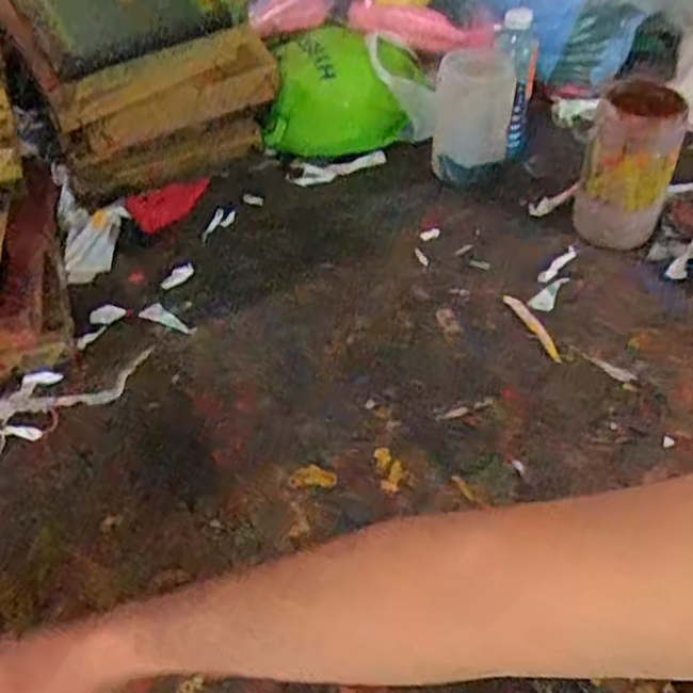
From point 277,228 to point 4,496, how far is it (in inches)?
16.37

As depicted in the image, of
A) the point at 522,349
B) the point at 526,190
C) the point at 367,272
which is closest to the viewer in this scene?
the point at 522,349

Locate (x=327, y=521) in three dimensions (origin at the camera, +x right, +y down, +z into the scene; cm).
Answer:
(-1.6, 14.6, 61.8)

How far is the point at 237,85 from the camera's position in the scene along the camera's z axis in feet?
2.85

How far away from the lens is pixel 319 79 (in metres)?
0.91

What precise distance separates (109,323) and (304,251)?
22.8 cm

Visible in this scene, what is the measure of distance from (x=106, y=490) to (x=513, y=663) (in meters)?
0.40

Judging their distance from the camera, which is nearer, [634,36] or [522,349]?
[522,349]

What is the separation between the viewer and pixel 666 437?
0.66 metres

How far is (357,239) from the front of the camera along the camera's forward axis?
85.7cm

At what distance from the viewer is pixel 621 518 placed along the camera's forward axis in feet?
1.04

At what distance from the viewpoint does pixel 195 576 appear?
22.99 inches

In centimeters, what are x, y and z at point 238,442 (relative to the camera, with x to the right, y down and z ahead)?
(-9.9, 8.8, 67.5)

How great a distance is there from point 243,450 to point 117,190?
0.43m

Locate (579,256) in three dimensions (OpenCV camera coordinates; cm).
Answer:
(26.3, -10.2, 83.6)

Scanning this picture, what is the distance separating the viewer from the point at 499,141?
2.935 ft

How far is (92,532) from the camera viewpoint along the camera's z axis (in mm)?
616

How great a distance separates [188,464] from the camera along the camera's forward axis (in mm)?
664

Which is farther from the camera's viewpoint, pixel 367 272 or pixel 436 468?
pixel 367 272

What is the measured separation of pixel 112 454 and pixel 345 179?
0.47m

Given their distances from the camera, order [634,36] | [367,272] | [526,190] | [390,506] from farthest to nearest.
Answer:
[634,36] → [526,190] → [367,272] → [390,506]

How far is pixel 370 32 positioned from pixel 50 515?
67.9 centimetres
